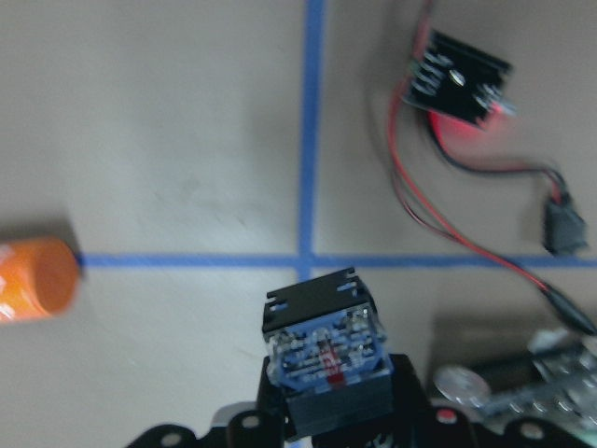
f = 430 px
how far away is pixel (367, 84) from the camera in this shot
23.9 centimetres
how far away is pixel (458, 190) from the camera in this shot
26.7 centimetres
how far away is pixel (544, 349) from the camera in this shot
30.0 centimetres
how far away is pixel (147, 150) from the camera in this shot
25.1 centimetres
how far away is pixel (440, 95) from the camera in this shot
21.8 centimetres
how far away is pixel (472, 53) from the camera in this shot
21.2 centimetres
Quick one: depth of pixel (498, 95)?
22.0 centimetres
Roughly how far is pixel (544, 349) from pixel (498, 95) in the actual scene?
18.6 centimetres
